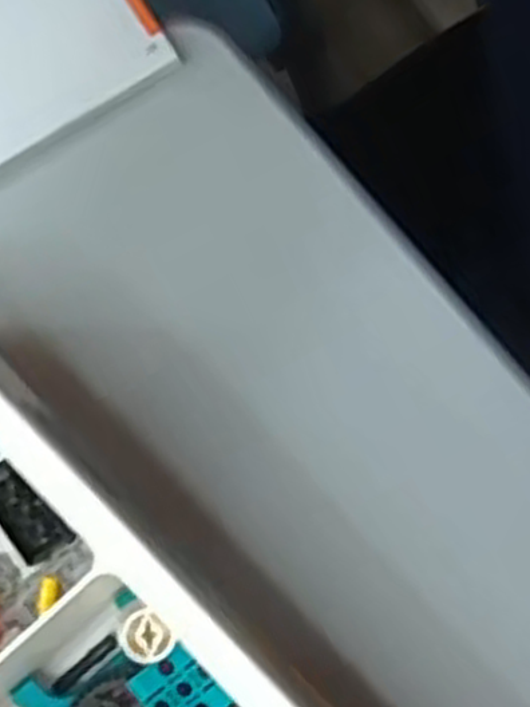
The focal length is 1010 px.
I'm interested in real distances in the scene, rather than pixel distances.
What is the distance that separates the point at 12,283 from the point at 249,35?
1.270 ft

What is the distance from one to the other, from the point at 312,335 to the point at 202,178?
66 millimetres

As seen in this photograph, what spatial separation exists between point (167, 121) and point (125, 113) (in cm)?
1.4

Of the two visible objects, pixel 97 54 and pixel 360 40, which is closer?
pixel 97 54

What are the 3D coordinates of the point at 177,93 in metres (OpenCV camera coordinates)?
(-0.029, -0.089, 0.362)

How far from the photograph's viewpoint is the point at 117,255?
0.361 metres

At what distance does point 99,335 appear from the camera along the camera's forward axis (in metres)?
0.356

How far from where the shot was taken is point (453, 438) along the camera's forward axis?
0.361 m

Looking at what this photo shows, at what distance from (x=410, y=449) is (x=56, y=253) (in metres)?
0.140

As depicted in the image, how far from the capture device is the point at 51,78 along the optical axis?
35.7cm

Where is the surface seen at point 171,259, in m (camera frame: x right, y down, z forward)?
(-0.032, -0.032, 0.361)

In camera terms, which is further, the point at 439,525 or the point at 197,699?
the point at 439,525

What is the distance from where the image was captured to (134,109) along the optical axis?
0.361 metres

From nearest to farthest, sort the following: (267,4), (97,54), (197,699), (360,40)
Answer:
(197,699) → (97,54) → (267,4) → (360,40)

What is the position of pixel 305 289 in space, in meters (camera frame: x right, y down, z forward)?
(0.015, -0.022, 0.362)

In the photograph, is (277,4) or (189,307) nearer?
(189,307)

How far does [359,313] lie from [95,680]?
152mm

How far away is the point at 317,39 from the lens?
0.756m

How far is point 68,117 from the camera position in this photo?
354 mm

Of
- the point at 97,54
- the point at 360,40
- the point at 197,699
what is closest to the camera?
the point at 197,699

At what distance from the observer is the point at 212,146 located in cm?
36.3

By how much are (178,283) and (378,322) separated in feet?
0.233

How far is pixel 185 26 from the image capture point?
0.367 m
